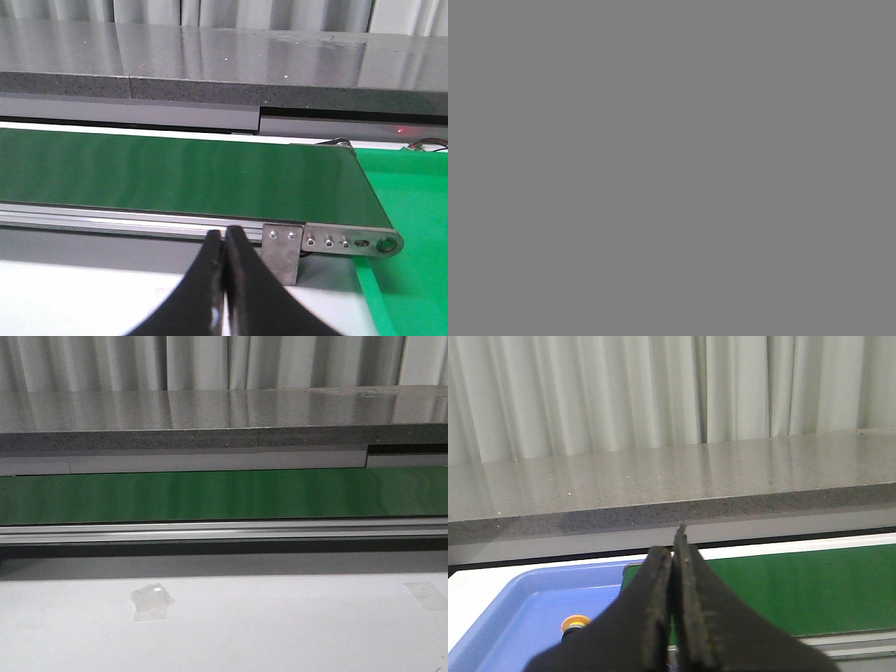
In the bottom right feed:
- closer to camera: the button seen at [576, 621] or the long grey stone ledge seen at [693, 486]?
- The button.
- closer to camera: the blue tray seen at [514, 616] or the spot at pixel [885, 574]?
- The spot at pixel [885, 574].
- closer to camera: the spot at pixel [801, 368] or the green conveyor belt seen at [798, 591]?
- The green conveyor belt seen at [798, 591].
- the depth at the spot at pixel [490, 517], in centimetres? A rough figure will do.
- Approx. 61 cm.
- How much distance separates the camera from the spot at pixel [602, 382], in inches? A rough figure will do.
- Approx. 42 in.
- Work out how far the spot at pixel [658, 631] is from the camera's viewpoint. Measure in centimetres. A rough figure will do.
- Approx. 6 cm.
